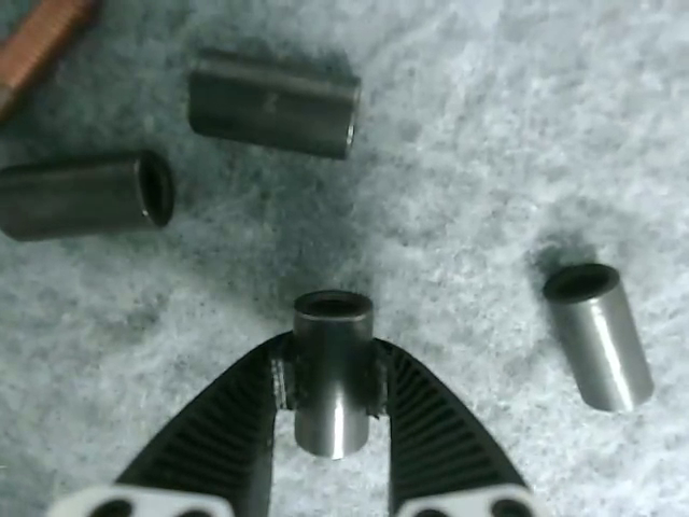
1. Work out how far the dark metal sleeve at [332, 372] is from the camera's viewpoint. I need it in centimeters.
Around 10.5 cm.
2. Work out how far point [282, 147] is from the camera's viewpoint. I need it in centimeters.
Around 10.5 cm.
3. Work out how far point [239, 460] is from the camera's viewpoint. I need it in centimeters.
Around 8.4 cm.
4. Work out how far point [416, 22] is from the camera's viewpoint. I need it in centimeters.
Around 10.6 cm.
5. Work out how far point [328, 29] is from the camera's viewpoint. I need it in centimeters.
Around 10.6 cm.
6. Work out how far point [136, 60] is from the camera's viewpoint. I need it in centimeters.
Around 10.9 cm.
